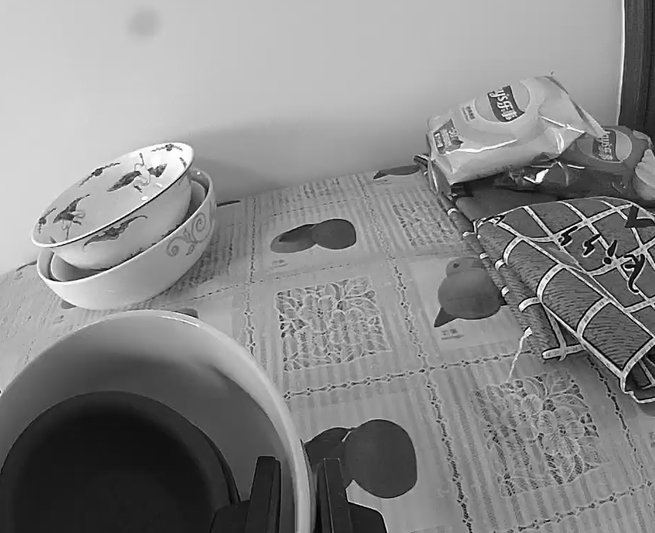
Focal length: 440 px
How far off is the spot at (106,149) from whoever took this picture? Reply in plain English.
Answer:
The camera sees the spot at (106,149) at a depth of 46.5 cm.
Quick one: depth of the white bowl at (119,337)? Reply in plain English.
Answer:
The white bowl at (119,337) sits 12.9 cm from the camera.
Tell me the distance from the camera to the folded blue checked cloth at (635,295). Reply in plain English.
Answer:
The picture puts the folded blue checked cloth at (635,295) at a depth of 27.3 cm.
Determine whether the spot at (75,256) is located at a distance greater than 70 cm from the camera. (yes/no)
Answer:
no
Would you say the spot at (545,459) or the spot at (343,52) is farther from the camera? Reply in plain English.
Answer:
Comparing the spot at (545,459) with the spot at (343,52), the object at greater depth is the spot at (343,52).
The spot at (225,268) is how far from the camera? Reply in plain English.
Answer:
The spot at (225,268) lies at roughly 40.7 cm from the camera.
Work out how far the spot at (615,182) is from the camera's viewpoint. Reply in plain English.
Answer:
As far as I can tell, the spot at (615,182) is 36.5 cm from the camera.
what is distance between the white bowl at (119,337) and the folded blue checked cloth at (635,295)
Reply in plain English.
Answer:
The segment joining the white bowl at (119,337) and the folded blue checked cloth at (635,295) has a length of 33.6 cm.
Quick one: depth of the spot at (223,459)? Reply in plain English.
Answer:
The spot at (223,459) is at a depth of 11.0 cm.
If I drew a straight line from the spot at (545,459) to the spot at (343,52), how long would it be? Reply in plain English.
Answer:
distance from the spot at (545,459) to the spot at (343,52) is roughly 44.0 cm
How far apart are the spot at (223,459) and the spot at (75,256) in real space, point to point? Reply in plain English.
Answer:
In the real scene, the spot at (223,459) and the spot at (75,256) are separated by 30.6 cm, point to point.
